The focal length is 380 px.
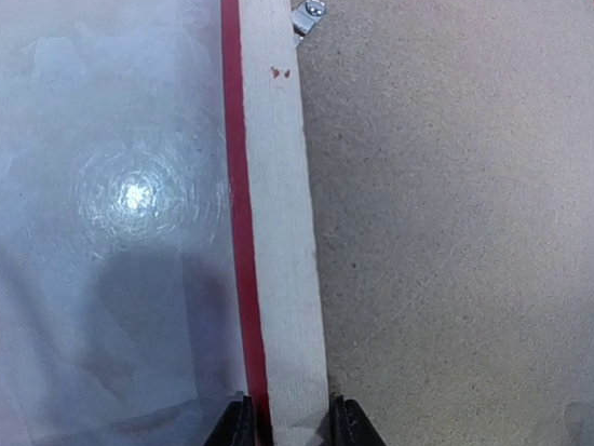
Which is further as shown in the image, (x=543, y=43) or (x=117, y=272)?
(x=543, y=43)

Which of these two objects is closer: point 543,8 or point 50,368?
point 50,368

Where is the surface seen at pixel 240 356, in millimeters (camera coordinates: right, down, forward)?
(-15, 37, 100)

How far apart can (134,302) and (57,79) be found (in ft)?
0.218

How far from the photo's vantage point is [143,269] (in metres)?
0.093

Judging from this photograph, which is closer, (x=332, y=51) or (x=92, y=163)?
(x=92, y=163)

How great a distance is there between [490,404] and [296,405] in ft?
0.276

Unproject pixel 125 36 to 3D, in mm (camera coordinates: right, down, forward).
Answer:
(-50, -56, 96)

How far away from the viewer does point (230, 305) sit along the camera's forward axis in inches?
3.96

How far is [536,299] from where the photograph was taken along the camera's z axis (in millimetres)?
130

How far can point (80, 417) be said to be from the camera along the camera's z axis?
0.081m

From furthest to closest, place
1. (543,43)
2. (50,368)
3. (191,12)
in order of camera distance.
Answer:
(543,43) > (191,12) > (50,368)

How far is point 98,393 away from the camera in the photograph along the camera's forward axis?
84 mm

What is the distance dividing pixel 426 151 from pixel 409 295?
0.047m

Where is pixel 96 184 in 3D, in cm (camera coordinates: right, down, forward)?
(-5.2, -1.0, 9.0)

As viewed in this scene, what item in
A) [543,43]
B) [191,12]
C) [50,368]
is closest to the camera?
[50,368]

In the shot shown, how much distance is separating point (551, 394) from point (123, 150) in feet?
0.618

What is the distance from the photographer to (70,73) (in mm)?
89

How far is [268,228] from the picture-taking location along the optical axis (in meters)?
0.086

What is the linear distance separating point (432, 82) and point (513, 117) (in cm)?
4.2

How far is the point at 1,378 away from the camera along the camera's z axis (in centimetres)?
7.4

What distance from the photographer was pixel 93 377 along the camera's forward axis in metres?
0.084

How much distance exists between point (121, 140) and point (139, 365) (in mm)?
60
